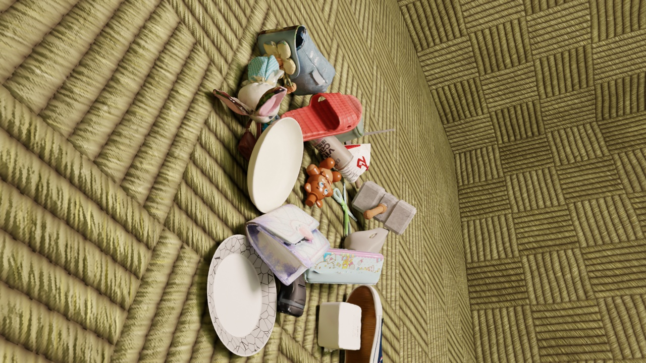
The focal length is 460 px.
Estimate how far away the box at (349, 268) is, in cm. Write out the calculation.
Edges: (305, 272), (380, 274)
True span parallel to the image plane ≈ 16.2 cm
Apparent span = √((380 - 305)² + (274 - 272)²) = 75 px
Distance = focal length × true span / apparent span = 460 × 16.2 / 75 = 99.4 cm
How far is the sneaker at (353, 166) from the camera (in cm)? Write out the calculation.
Edges: (352, 144), (352, 182)
True span parallel to the image plane ≈ 10.4 cm
Apparent span = 182 - 144 = 38 px
Distance = focal length × true span / apparent span = 460 × 10.4 / 38 = 125.9 cm
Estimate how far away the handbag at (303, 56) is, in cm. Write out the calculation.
Edges: (274, 28), (320, 92)
True span parallel to the image plane ≈ 17.4 cm
Apparent span = √((320 - 274)² + (92 - 28)²) = 79 px
Distance = focal length × true span / apparent span = 460 × 17.4 / 79 = 101.3 cm
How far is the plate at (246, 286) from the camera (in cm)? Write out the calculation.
Edges: (242, 235), (241, 356)
True span parallel to the image plane ≈ 19.5 cm
Apparent span = √((242 - 241)² + (356 - 235)²) = 121 px
Distance = focal length × true span / apparent span = 460 × 19.5 / 121 = 74.1 cm
